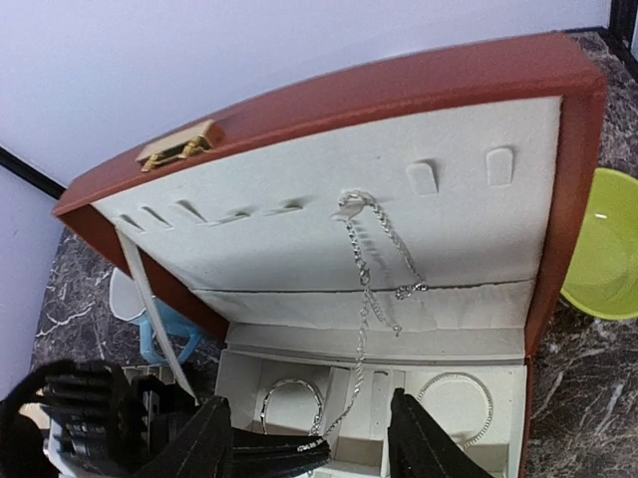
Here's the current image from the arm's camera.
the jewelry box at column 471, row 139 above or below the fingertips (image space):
Above
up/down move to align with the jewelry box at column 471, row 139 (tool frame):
Up: 7.5 centimeters
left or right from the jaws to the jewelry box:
Right
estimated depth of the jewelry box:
9.2 centimeters
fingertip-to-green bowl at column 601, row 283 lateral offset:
Right: 22.2 centimeters
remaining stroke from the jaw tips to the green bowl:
9.9 centimeters
